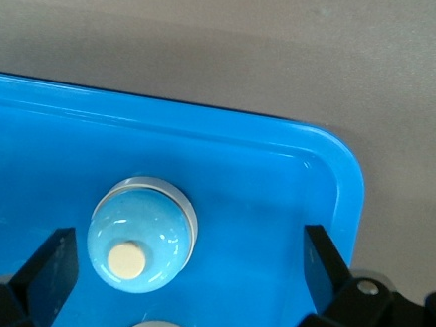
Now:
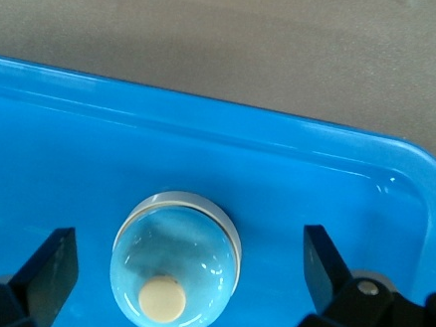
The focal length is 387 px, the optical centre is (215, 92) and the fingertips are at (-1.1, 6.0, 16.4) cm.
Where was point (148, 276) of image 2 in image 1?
[116, 244]
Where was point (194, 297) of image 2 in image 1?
[153, 259]
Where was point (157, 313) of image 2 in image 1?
[123, 272]
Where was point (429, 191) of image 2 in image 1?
[338, 167]
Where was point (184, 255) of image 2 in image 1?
[145, 227]
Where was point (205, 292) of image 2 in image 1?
[163, 256]
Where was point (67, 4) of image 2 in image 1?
[43, 25]
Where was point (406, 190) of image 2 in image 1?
[321, 167]
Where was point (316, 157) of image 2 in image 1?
[255, 144]
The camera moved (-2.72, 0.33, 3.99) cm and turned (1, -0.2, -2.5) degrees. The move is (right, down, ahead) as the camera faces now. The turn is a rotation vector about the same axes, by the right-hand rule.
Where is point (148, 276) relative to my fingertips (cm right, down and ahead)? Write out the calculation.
Same point in image 1: (116, 244)
Lens distortion: small
Corrected for the turn = (116, 244) rotated by (-1, 0.2, 2.5) degrees = (110, 247)
Disparity in x = 110 − 148 = -38 px
Pixels from centre = 110 − 215 = -105 px
Depth = (focal length × move right − pixels from centre × move ahead) ÷ disparity = (387 × (-2.72) − (-105) × 3.99) ÷ (-38) = (-1052.64 − (-418.95)) ÷ (-38) = -633.69 ÷ (-38) = 16.7 cm
Right of the camera = (x − centre x) × depth ÷ focal length = (148 − 215) × 16.7 ÷ 387 = -2.9 cm
Down from the camera = (y − centre y) × depth ÷ focal length = (276 − 92) × 16.7 ÷ 387 = 7.9 cm
Offset = (right, down, depth) − fingertips = (-2.9, 7.9, 16.7) − (-1.1, 6.0, 16.4) = (-1.8, 1.9, 0.3) cm
Would the fingertips close on that exact spot? no
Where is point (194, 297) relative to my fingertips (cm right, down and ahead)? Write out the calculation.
Same point in image 1: (153, 259)
Lens distortion: small
Corrected for the turn = (153, 259) rotated by (-1, 0.2, 2.5) degrees = (146, 264)
Disparity in x = 146 − 194 = -48 px
Pixels from centre = 146 − 215 = -69 px
Depth = (focal length × move right − pixels from centre × move ahead) ÷ disparity = (387 × (-2.72) − (-69) × 3.99) ÷ (-48) = (-1052.64 − (-275.31)) ÷ (-48) = -777.33 ÷ (-48) = 16.2 cm
Right of the camera = (x − centre x) × depth ÷ focal length = (194 − 215) × 16.2 ÷ 387 = -0.9 cm
Down from the camera = (y − centre y) × depth ÷ focal length = (297 − 92) × 16.2 ÷ 387 = 8.6 cm
Offset = (right, down, depth) − fingertips = (-0.9, 8.6, 16.2) − (-1.1, 6.0, 16.4) = (0.2, 2.6, -0.2) cm
Would the fingertips close on that exact spot? no
